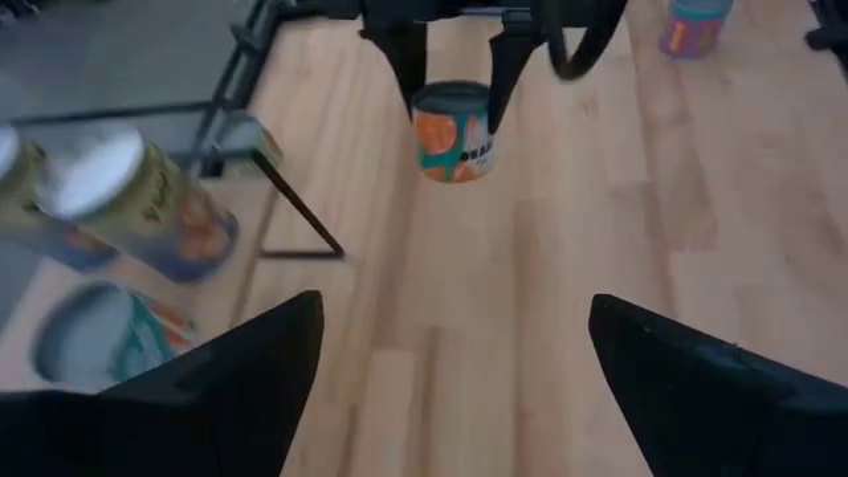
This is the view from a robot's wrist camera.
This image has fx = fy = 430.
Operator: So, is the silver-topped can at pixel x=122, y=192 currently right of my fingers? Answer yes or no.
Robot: no
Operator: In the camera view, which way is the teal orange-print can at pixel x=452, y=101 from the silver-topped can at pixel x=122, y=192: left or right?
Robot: right
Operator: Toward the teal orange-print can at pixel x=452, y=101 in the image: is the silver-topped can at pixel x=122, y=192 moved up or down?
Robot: up
